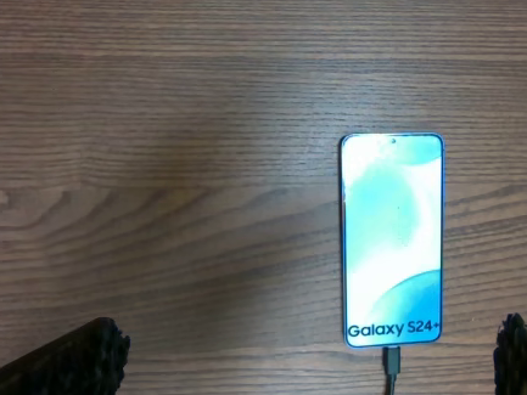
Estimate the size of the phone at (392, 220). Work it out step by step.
Physical size ~ 15.7 cm
Endpoints: (392, 134), (392, 344)
Size in the image = 344 - 134 = 210 px
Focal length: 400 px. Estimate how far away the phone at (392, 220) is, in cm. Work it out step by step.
Distance from the camera = focal length * physical size / size in the image = 400 * 15.7 / 210 = 29.9 cm
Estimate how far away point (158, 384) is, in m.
0.288
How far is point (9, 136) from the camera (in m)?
0.261
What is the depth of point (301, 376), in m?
0.300
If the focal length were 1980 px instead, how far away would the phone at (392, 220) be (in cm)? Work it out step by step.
Distance from the camera = focal length * physical size / size in the image = 1980 * 15.7 / 210 = 148.0 cm
